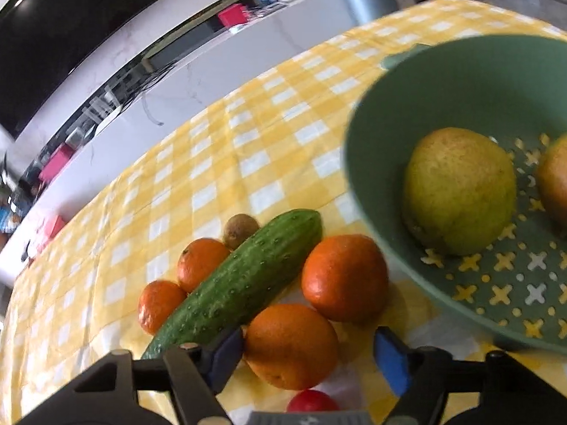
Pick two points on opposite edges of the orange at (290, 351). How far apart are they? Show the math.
Physical span ~ 4.1 cm
Endpoints: (290, 304), (290, 389)
Apparent span = 389 - 304 = 85 px
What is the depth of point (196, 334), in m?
0.176
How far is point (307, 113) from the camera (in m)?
0.314
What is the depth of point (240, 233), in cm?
22.4
